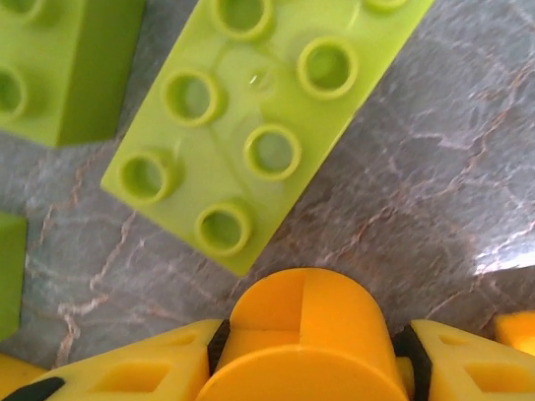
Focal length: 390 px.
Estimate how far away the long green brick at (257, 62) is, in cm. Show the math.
True size ≈ 3.1 cm
Opposite edges: (190, 17), (348, 124)
Apparent size = √((348 − 190)² + (124 − 17)²) = 191 px
Distance = focal length × true size / apparent size = 390 × 3.1 / 191 = 6.3 cm
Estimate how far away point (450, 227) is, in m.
0.088
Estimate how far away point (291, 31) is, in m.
0.062
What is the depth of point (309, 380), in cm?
6.2
